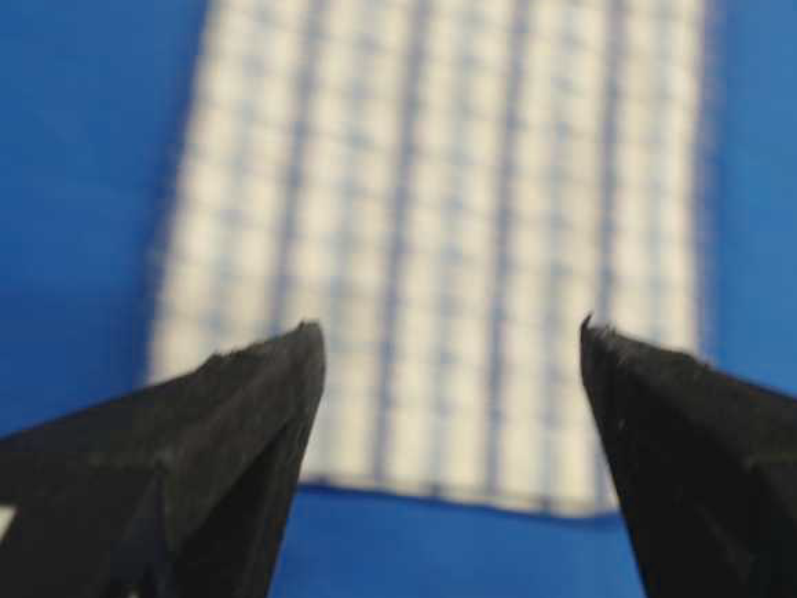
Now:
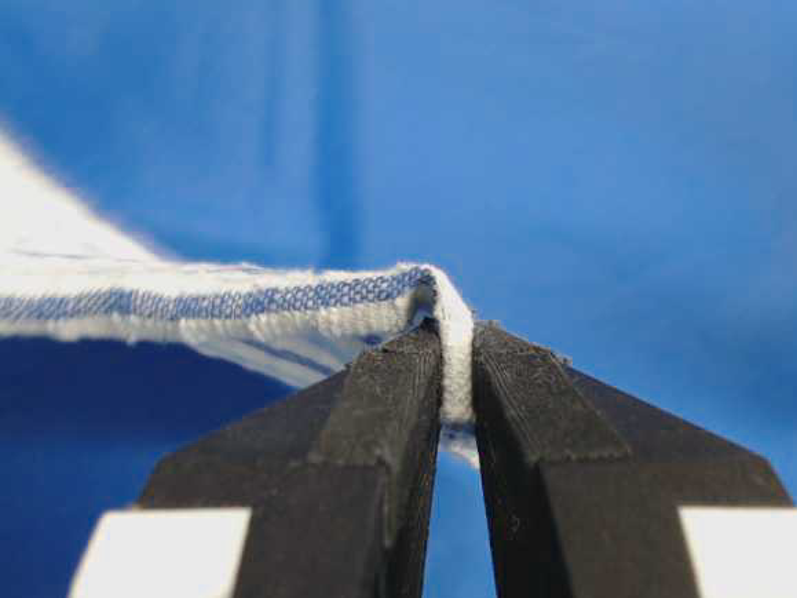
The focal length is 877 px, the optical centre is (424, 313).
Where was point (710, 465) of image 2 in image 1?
on the gripper
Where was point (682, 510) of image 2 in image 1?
moved
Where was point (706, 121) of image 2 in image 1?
out of view
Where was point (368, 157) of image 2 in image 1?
out of view
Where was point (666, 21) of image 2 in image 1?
out of view
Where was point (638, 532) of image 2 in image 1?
on the gripper
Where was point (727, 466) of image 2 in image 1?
on the gripper
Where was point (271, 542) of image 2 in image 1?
on the gripper
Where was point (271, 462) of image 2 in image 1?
on the gripper
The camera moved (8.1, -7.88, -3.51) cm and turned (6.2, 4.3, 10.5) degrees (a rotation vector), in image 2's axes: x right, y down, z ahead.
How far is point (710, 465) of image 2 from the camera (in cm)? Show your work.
Same point in image 1: it moves with the camera, so can't triangulate
Depth ~ 8.0 cm
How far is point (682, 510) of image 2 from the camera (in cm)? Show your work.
Same point in image 1: it moved, so can't triangulate
Depth ~ 7.3 cm
